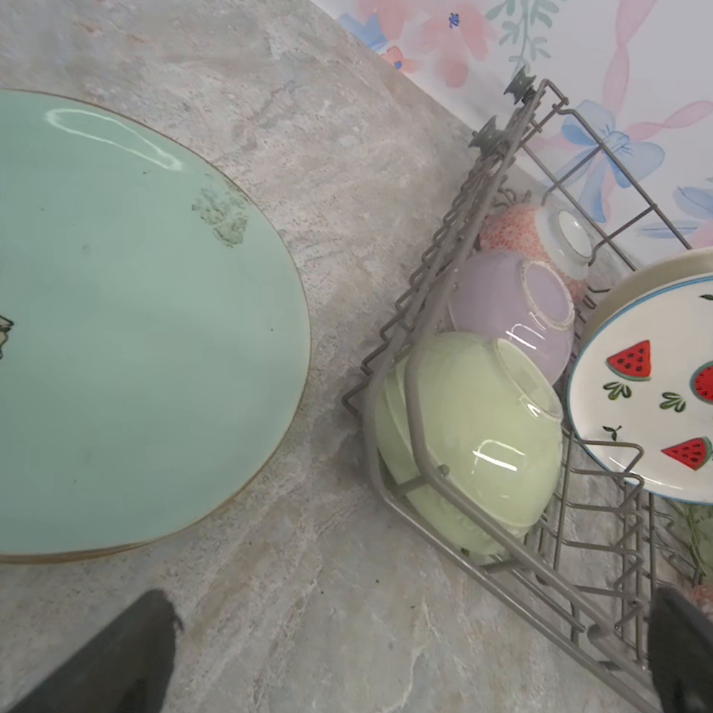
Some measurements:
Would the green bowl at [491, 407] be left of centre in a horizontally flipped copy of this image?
yes
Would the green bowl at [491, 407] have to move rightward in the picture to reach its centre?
no
